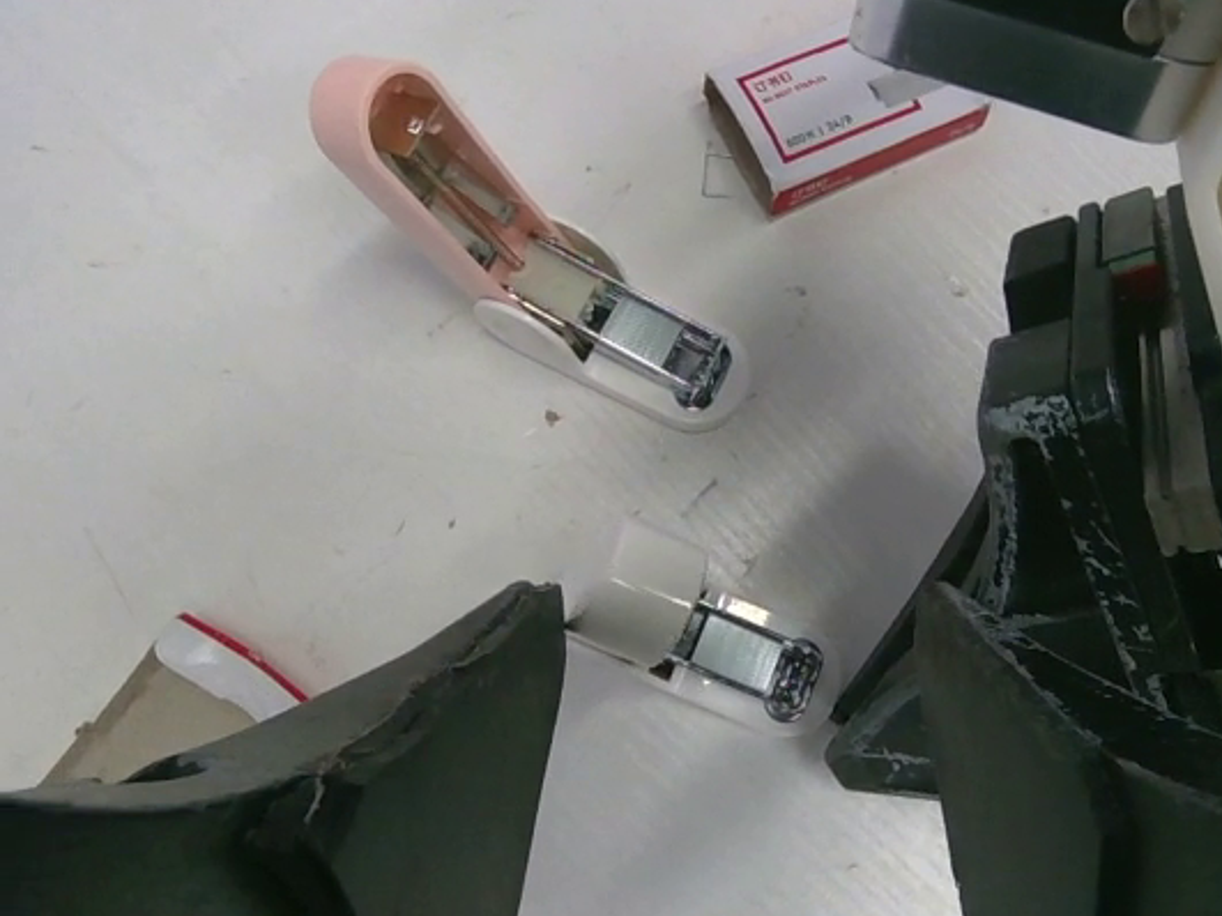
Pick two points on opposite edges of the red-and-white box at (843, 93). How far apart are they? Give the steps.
Actual span ≈ 3.9 cm
Opposite edges: (818, 33), (877, 171)
Apparent span = √((877 - 818)² + (171 - 33)²) = 150 px
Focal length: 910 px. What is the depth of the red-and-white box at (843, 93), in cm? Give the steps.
Distance from the camera = focal length × actual span / apparent span = 910 × 3.9 / 150 = 23.7 cm
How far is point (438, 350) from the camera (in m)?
0.225
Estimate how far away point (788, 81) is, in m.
0.233
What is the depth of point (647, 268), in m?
0.234
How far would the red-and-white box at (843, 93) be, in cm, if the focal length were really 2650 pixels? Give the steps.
Distance from the camera = focal length × actual span / apparent span = 2650 × 3.9 / 150 = 68.9 cm
